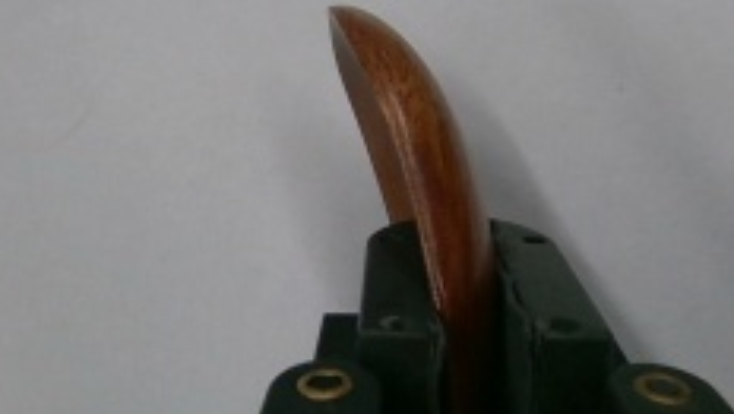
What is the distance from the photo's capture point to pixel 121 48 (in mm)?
144

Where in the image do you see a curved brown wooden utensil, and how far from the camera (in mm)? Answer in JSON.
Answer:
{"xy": [422, 156], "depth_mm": 86}

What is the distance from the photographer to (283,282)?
119mm

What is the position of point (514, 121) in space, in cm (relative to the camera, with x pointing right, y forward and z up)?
(2.6, 12.3, 1.5)

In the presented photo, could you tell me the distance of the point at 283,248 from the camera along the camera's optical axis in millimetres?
122

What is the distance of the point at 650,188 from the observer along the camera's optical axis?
0.114 m

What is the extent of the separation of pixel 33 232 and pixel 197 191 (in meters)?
0.033

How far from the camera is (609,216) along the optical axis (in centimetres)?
11.4

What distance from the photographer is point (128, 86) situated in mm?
140

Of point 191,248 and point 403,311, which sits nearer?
point 403,311

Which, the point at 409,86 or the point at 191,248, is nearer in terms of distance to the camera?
the point at 409,86

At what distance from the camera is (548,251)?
0.089 m

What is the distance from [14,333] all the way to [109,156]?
0.120 ft

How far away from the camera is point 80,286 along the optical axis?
0.411 ft

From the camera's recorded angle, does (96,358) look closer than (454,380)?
No

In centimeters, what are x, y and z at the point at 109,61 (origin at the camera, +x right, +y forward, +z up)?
(-5.3, 14.3, 3.0)

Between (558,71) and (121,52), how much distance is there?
8.7cm

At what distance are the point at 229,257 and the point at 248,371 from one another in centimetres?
2.1
